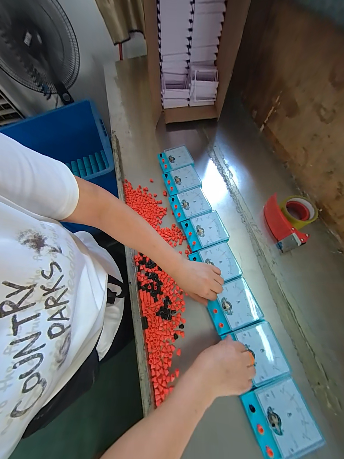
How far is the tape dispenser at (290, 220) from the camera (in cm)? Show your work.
Endpoints: (291, 196), (291, 250)
Real span ≈ 15.9 cm
Span in pixels = 250 − 196 = 54 px
Focal length ≈ 160 px
Distance = focal length × real span ÷ span in pixels = 160 × 15.9 ÷ 54 = 47.1 cm
